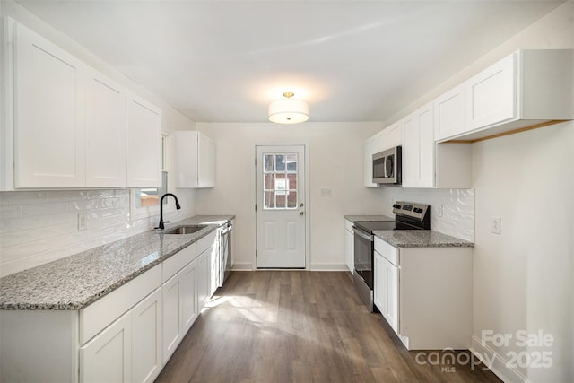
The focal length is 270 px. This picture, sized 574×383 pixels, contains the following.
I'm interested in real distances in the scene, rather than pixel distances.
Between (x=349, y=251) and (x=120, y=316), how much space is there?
322cm

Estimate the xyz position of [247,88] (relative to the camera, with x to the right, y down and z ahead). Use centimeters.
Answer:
(-41, -106, 277)

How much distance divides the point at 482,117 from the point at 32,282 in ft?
8.86

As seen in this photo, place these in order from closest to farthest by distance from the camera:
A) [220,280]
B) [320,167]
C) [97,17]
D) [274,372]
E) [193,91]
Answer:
[97,17] → [274,372] → [193,91] → [220,280] → [320,167]

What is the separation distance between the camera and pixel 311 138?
14.4ft

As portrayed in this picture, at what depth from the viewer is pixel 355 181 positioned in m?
4.38

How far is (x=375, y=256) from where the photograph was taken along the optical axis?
2824mm

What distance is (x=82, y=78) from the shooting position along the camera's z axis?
1.54m

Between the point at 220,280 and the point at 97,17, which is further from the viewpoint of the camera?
the point at 220,280

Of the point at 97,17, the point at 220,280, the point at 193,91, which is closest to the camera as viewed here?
the point at 97,17

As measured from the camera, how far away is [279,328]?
2588 millimetres

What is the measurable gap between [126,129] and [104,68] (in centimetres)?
70

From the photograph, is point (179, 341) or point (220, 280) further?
point (220, 280)

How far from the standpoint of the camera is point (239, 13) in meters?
1.57

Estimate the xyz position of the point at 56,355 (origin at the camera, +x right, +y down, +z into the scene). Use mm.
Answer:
(-1001, 711, 1166)

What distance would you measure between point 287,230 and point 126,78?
2.95 meters

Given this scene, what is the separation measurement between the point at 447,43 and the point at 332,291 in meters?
2.91

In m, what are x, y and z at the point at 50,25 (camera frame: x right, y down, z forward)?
(-1.51, -1.06, 1.72)

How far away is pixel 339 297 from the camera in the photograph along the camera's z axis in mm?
3334

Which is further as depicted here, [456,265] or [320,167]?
[320,167]

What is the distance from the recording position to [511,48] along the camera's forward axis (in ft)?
6.04

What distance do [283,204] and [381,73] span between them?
8.28 ft

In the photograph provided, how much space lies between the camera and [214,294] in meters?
3.41
